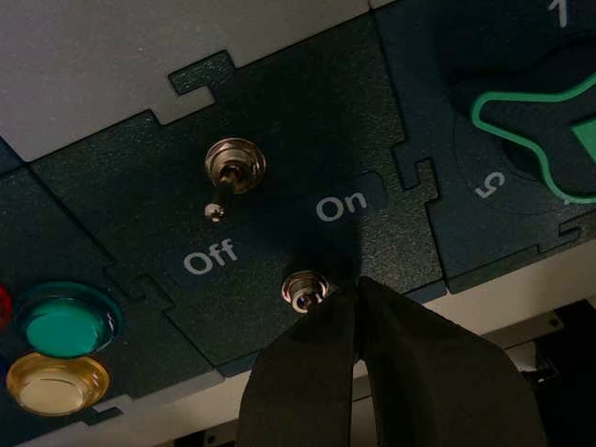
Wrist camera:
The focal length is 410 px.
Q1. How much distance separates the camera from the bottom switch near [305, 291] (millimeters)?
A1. I'd estimate 141 millimeters.

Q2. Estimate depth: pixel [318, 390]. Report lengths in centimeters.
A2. Approximately 7.1 centimeters.

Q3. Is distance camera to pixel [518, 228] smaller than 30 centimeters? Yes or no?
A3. Yes

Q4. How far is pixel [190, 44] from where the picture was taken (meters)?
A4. Looks like 0.100 meters.

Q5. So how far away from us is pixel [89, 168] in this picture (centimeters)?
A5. Around 11.5 centimeters.

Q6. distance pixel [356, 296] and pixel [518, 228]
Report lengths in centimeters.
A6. About 7.0 centimeters, straight-line.

